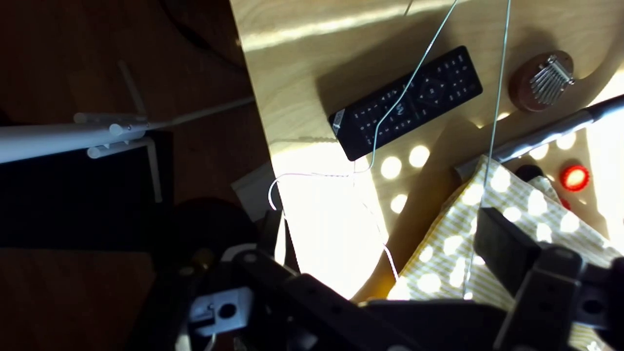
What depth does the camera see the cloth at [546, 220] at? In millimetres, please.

around 394 millimetres

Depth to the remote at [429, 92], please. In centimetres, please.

around 36.7 centimetres

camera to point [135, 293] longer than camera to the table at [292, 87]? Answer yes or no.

yes

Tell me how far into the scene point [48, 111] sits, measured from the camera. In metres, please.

around 1.060 metres

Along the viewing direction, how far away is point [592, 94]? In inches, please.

around 16.0 inches

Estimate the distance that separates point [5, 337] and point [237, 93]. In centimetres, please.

around 118.0 centimetres

